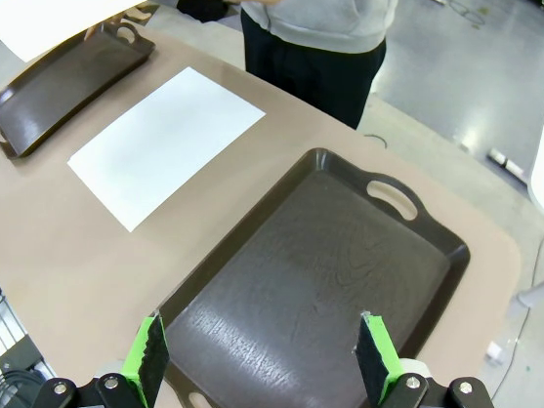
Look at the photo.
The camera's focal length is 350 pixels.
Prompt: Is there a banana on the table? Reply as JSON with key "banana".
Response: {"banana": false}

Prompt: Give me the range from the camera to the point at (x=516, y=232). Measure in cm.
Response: 149.4cm.

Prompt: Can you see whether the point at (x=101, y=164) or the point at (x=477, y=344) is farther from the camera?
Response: The point at (x=101, y=164).

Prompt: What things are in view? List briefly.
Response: brown trays, white sheets, tan table, person, gripper jaws

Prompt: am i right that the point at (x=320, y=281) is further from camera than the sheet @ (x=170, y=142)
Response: No.

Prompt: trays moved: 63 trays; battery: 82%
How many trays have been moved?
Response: 63 trays

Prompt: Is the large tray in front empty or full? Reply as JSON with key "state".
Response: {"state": "empty"}

